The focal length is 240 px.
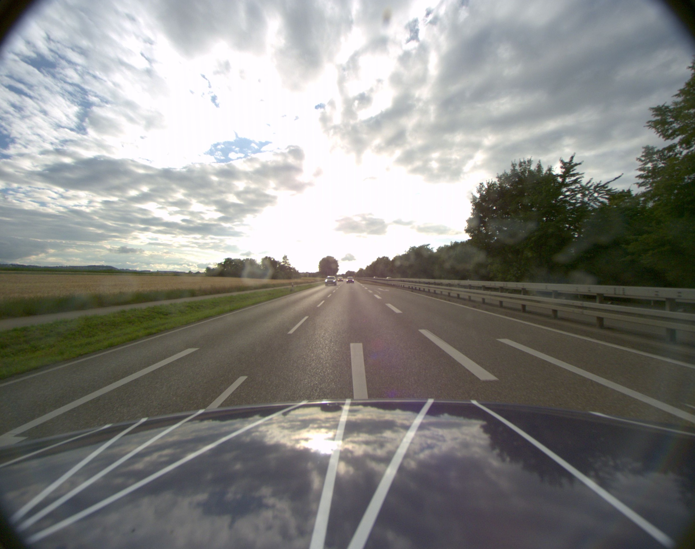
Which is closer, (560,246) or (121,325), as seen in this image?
(121,325)

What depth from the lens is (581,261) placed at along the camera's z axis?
2052 centimetres

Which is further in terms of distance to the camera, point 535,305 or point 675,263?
point 675,263

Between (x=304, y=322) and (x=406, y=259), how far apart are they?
201 feet

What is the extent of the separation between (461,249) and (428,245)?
8.56 metres

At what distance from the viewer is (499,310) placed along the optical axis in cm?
996

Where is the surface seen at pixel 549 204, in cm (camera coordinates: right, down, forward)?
(1596, -576, 1939)

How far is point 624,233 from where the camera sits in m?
23.7

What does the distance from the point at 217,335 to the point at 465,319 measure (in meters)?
8.25

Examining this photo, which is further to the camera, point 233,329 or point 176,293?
point 176,293

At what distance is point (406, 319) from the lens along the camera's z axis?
914 cm

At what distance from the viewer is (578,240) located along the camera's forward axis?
23052mm

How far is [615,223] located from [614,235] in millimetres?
2775

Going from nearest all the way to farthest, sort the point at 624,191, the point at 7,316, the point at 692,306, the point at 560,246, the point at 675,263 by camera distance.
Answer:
the point at 692,306, the point at 7,316, the point at 675,263, the point at 560,246, the point at 624,191

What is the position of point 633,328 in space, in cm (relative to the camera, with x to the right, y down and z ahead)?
(578, 105, 495)

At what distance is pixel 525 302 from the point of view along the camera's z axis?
8.04 m

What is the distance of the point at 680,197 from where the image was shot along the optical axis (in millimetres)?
11617

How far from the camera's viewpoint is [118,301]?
49.2ft

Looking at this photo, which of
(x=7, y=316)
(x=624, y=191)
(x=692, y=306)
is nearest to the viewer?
(x=692, y=306)

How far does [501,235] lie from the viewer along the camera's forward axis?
2393cm

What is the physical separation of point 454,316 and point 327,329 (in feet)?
16.7

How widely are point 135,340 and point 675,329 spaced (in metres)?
12.0

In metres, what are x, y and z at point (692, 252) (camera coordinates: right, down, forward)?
(18.74, -1.36, 13.30)
